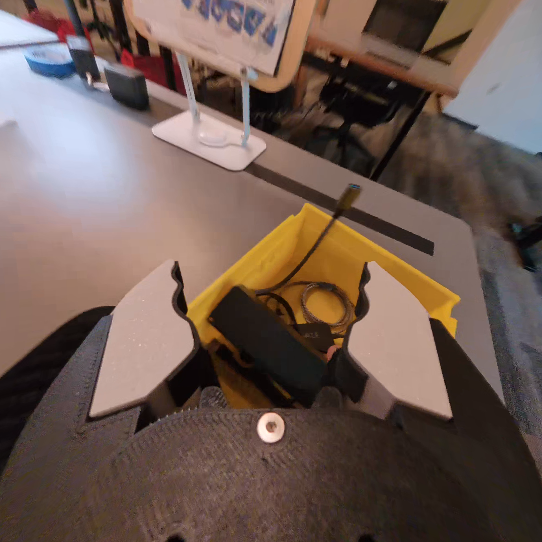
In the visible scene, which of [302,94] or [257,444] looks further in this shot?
[302,94]

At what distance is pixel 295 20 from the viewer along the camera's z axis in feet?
1.070

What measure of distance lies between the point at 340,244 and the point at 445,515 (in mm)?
284

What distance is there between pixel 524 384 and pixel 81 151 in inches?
75.93

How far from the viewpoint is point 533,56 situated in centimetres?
274.6

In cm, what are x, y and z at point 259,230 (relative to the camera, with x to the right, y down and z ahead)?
(-2.0, -7.1, 39.9)

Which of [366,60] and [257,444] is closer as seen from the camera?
[257,444]

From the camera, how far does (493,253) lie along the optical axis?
1710 millimetres

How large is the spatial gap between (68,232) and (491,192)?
328.6 centimetres

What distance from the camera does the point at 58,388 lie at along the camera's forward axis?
61 millimetres

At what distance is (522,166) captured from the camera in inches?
115.17

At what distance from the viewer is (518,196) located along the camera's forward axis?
2392 millimetres

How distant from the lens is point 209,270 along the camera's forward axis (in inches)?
13.07

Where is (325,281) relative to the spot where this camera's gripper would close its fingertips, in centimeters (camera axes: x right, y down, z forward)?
(8.4, 2.5, 20.7)

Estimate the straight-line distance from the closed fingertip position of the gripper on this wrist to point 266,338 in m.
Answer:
0.094

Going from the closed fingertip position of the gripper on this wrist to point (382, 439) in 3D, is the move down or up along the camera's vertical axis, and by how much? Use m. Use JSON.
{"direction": "down", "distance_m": 0.044}

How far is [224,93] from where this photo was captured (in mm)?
2289

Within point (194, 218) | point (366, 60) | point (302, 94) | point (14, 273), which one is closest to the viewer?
point (14, 273)

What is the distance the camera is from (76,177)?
0.381 meters

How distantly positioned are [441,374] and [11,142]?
2.130 feet

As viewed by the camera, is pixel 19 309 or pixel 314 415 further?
pixel 19 309

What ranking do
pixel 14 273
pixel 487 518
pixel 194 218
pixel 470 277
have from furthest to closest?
pixel 470 277 → pixel 194 218 → pixel 14 273 → pixel 487 518

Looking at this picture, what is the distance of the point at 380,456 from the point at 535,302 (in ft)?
7.405

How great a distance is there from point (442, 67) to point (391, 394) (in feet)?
7.356

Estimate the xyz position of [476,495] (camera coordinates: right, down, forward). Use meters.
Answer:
(0.040, 0.043, 0.044)

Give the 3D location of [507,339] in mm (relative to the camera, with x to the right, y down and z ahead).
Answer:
(1326, 382, 1275)

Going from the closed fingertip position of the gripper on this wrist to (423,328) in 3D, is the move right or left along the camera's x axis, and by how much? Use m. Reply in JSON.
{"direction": "right", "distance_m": 0.054}
